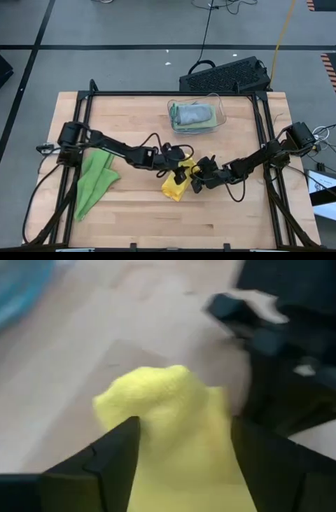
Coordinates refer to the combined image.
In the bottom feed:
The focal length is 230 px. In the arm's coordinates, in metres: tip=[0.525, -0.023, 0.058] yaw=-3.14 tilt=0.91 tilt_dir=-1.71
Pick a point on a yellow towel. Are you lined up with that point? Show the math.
Yellow towel: pixel (175, 411)
Where the gripper would land if lowered straight down: (175, 445)
Gap right in the picture: about -0.003 m
Gap up in the picture: about 0.015 m
Picture right, in the arm's axes = (cos(yaw), sin(yaw)) = (cos(-3.14), sin(-3.14)) = (-1.000, -0.002)
Picture up, in the arm's axes = (-sin(yaw), cos(yaw)) = (0.002, -1.000)
Move = gap right * picture right + gap up * picture up = -0.003 * (-1.000, -0.002) + 0.015 * (0.002, -1.000) = (0.003, -0.015) m
New position = tip + move = (0.525, -0.023) + (0.003, -0.015) = (0.528, -0.038) m
Length of the move = sqrt(0.003^2 + (-0.015)^2) = 0.015 m
Lined up (within 0.02 m)? 0.015 < 0.02, so yes
